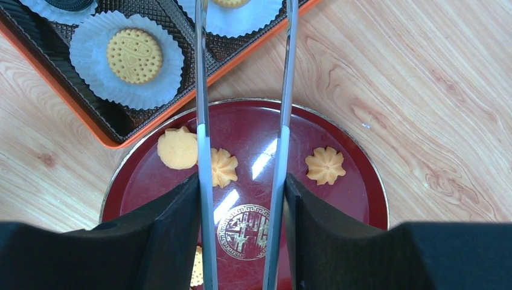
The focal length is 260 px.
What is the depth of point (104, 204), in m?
0.246
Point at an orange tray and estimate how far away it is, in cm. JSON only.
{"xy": [118, 124], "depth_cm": 22.7}
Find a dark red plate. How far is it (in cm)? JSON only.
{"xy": [244, 119], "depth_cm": 26.2}
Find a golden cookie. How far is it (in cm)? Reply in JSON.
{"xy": [134, 52], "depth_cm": 23.0}
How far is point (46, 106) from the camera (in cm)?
24.8
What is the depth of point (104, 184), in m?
0.270
